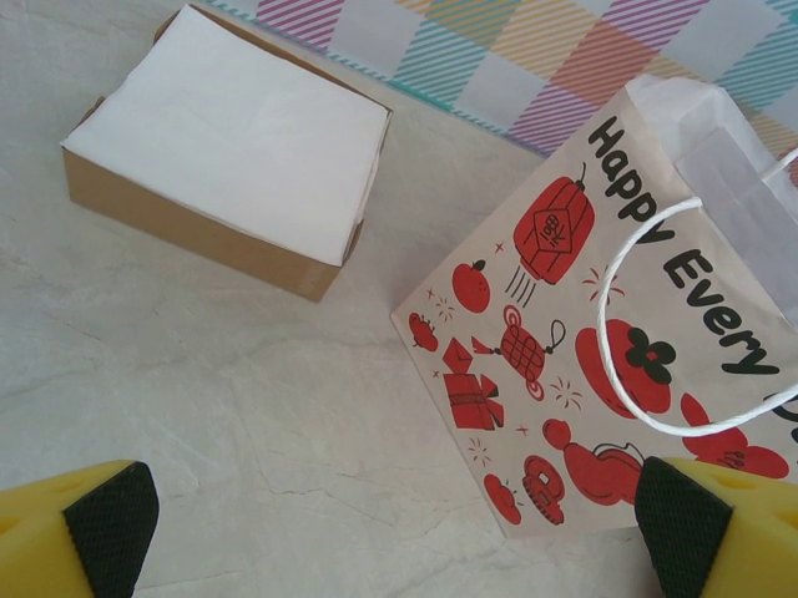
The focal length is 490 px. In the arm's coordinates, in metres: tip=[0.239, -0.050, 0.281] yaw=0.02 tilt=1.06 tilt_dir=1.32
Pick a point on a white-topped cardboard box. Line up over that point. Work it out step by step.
White-topped cardboard box: at (231, 150)
Spot straight below the gripper: (209, 563)
Offset right in the picture ≈ -0.041 m (as if seen from straight overhead; perspective puts the point's pixel right of the landing spot)
Offset up in the picture ≈ 0.280 m
Picture right, in the arm's axes = (cos(yaw), sin(yaw)) = (cos(0.02), sin(0.02)) = (1.000, 0.020)
Picture up, in the arm's axes = (-sin(yaw), cos(yaw)) = (-0.020, 1.000)
Move = offset right × picture right + offset up × picture up = -0.041 × (1.000, 0.020) + 0.280 × (-0.020, 1.000) = (-0.047, 0.279) m
New position = tip + move = (0.239, -0.050) + (-0.047, 0.279) = (0.192, 0.229) m
Length of the move = √((-0.047)² + 0.279²) = 0.283 m
Lined up to begin with (within 0.02 m)? 0.283 ≥ 0.02, so no
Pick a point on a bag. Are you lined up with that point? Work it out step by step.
Bag: at (700, 341)
Spot straight below the gripper: (209, 563)
Offset right in the picture ≈ 0.171 m
Offset up in the picture ≈ 0.080 m
Picture right, in the arm's axes = (cos(yaw), sin(yaw)) = (cos(0.02), sin(0.02)) = (1.000, 0.020)
Picture up, in the arm's axes = (-sin(yaw), cos(yaw)) = (-0.020, 1.000)
Move = offset right × picture right + offset up × picture up = 0.171 × (1.000, 0.020) + 0.080 × (-0.020, 1.000) = (0.169, 0.083) m
New position = tip + move = (0.239, -0.050) + (0.169, 0.083) = (0.408, 0.033) m
Length of the move = √(0.169² + 0.083²) = 0.188 m
Lined up (within 0.02 m)? 0.188 ≥ 0.02, so no
